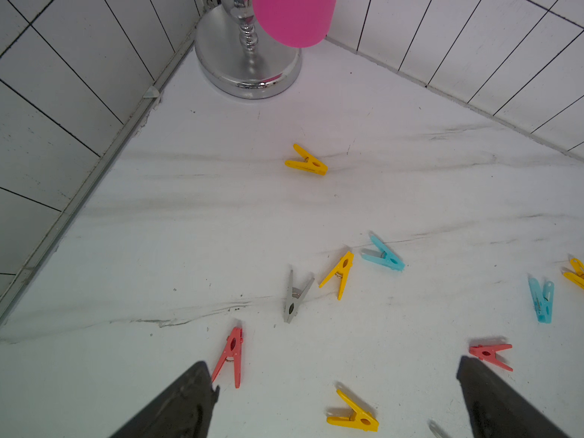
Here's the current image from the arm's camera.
**After mirroring the image left-to-right, would the red clothespin @ (x=233, y=348) sit to the right or left of the yellow clothespin @ (x=341, y=271)?**
Right.

**Would the yellow clothespin @ (x=341, y=271) have a bigger row number than the red clothespin @ (x=233, y=348) in an image array where row 0 is the top?**
No.

**Sweeping right in the camera image, does the gripper travel away from or toward the red clothespin @ (x=233, y=348)?**
Away from.

**With y pointing up, when moving the mouse from the yellow clip @ (x=313, y=165) to the red clothespin @ (x=233, y=348), is the vertical offset negative or positive?**
Negative.

**Moving your eyes downward from the top of the picture, which do you hit first: the yellow clip @ (x=313, y=165) or the yellow clothespin @ (x=341, y=271)?**
The yellow clip.

